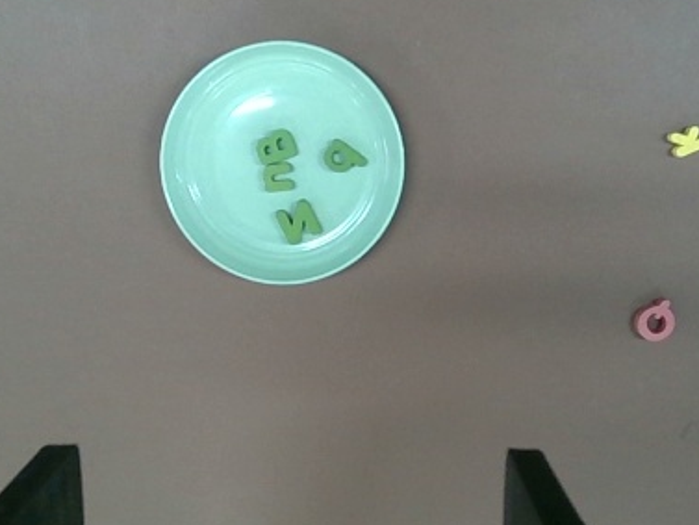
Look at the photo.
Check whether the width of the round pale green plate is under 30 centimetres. yes
